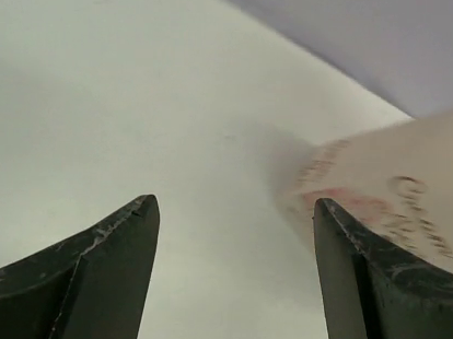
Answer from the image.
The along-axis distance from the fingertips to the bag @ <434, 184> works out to 0.120 m.
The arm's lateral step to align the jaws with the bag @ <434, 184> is 0.152 m to the right.
